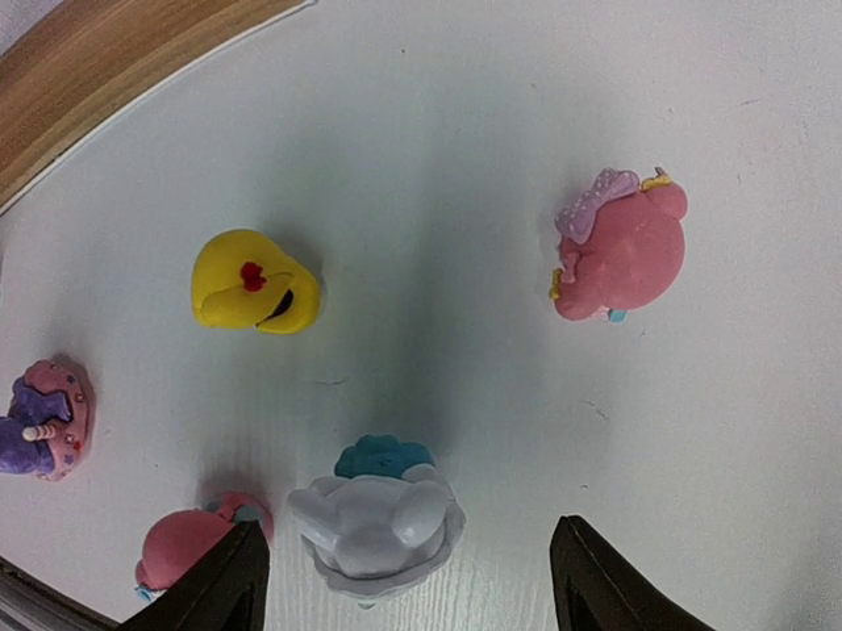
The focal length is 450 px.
Once the picture is given a quarter turn to the left, is the purple bow at 625,250 positioned higher or lower than the white-and-blue toy at 375,519? Format: JSON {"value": "higher"}
With respect to the purple bow at 625,250, does a rightward slide of the gripper in the camera image move it toward it or away from it? Format: JSON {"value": "toward it"}
Should the camera pan left to bring the yellow toy at 253,280 to the centre of the shot? Format: JSON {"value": "yes"}
